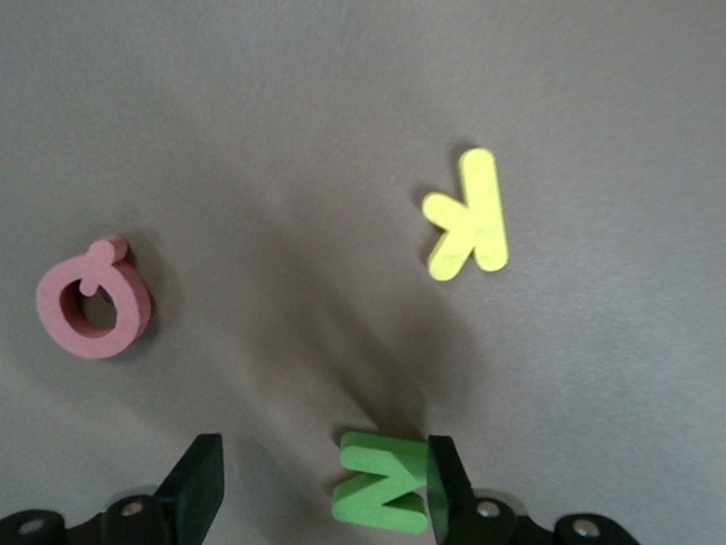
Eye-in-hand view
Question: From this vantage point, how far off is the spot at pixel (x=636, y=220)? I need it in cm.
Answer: 14.3

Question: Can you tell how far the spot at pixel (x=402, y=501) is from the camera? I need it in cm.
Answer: 16.4

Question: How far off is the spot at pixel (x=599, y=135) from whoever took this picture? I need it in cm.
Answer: 13.8

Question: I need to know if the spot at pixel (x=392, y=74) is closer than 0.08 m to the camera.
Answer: no

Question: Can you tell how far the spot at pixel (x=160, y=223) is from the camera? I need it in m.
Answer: 0.151

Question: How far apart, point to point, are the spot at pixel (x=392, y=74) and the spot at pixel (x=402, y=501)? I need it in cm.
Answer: 13.2

